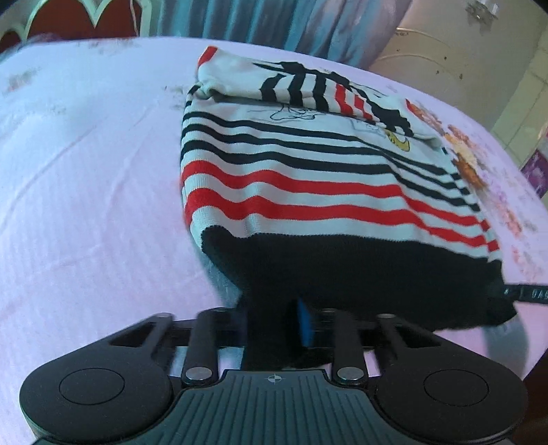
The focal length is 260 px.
[request] Order pixel (80, 304) and pixel (278, 167) by distance to the camera: which is closest?
[reply] Pixel (80, 304)
[request] Which is at a greater distance from the camera, the blue curtain at (257, 22) or the pink bedsheet at (84, 171)?
[reply] The blue curtain
[request] What depth would a depth sensor at the camera report for the small sweater at (309, 191)?
[reply] 217 millimetres
[request] How far is pixel (297, 26) from where the picture was taken?
[reply] 1283 millimetres
[request] whether pixel (211, 181) is farther from the viewer than pixel (341, 414)
Reply YES or NO.
[reply] YES
[request] Between the small sweater at (309, 191) and the pink bedsheet at (84, 171), what's the distance?
[reply] 193 millimetres
[request] Depth estimate for pixel (112, 171), please.
[reply] 176 millimetres
